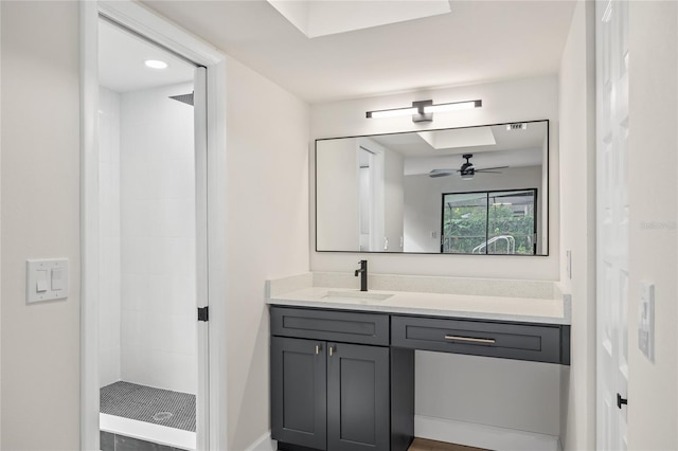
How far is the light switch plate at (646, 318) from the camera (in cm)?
76.6
